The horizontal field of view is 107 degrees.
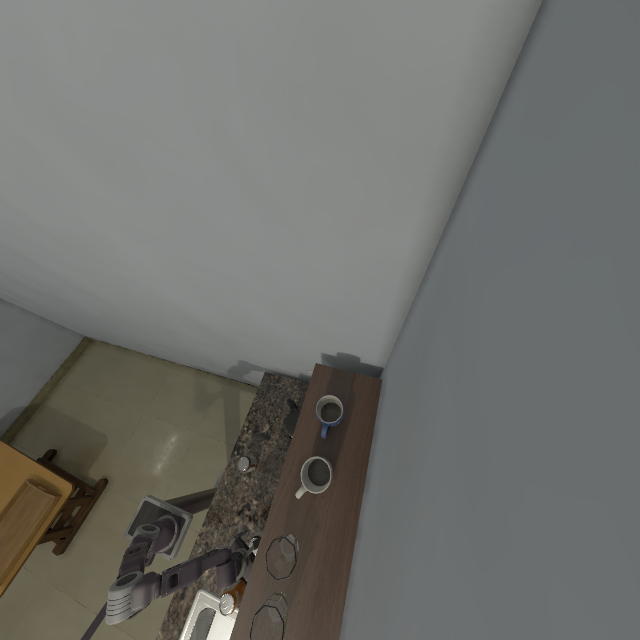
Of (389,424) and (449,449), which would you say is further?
(389,424)

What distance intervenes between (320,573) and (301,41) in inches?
37.31

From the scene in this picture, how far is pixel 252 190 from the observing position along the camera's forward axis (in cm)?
35.5

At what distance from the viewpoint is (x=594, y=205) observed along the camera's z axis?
3.22 inches

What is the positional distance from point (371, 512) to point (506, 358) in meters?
0.473

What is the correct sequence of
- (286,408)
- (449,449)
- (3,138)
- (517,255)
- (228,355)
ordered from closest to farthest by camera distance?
(517,255) → (449,449) → (3,138) → (286,408) → (228,355)

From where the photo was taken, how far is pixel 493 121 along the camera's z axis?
0.207 m

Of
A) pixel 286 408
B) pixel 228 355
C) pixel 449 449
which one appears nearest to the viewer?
pixel 449 449

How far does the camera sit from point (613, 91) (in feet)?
0.275

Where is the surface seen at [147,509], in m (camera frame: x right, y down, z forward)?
(-0.776, 0.853, 1.055)

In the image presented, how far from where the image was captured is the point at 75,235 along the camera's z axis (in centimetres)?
64.3

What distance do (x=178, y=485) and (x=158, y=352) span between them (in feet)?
3.718

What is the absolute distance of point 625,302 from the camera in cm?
6.5

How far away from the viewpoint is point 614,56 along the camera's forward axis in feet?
0.285

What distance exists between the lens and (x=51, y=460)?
2.139 m

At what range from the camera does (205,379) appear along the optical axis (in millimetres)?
2381

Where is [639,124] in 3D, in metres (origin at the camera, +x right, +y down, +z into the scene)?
(0.098, -0.060, 0.072)

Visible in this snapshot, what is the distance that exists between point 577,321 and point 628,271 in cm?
1.9

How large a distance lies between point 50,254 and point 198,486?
76.57 inches

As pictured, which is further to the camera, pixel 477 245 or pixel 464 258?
pixel 464 258

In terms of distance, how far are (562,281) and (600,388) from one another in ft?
0.140

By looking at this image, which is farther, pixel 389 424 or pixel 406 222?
pixel 389 424

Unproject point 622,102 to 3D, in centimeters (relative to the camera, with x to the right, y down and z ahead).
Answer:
(10.2, -7.3, 7.9)
